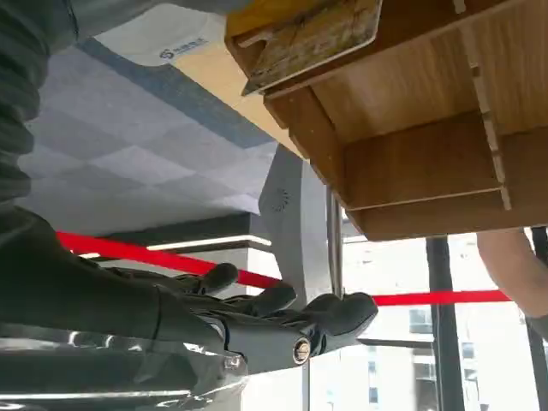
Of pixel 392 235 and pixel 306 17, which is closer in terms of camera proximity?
pixel 306 17

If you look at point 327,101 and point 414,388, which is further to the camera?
point 414,388

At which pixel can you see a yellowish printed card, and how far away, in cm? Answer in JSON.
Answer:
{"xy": [314, 34], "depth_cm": 14.4}

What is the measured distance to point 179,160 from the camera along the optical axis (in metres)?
2.462

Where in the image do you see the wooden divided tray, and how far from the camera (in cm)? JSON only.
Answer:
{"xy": [430, 163], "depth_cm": 23.9}

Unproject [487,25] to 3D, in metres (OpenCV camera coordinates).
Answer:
(0.110, -0.093, 0.188)

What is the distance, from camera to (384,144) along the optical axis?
0.263 metres

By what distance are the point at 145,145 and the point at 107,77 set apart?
673mm

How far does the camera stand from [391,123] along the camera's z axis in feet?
0.842

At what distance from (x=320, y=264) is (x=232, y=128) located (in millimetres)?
986

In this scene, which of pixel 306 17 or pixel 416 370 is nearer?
pixel 306 17

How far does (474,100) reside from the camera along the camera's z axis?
228 mm

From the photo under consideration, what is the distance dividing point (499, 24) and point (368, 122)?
0.094 m

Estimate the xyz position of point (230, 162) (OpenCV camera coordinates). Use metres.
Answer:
(-0.288, -0.288, 2.481)

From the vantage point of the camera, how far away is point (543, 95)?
0.701 feet

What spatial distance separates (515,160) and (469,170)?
0.123ft

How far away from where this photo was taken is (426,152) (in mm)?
243

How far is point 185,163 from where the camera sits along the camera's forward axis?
2526 millimetres

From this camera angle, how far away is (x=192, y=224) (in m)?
3.962
